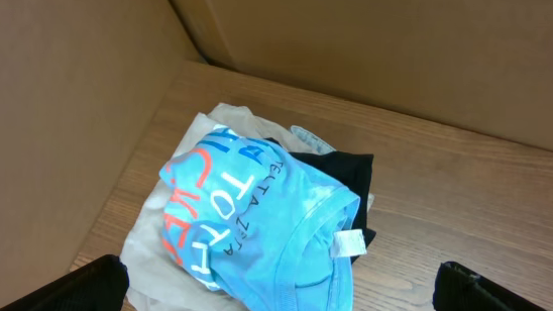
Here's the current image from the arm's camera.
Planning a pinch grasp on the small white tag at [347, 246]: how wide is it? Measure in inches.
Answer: Around 1.3in, I'd say.
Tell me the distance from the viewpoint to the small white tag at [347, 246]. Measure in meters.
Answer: That's 0.348m.
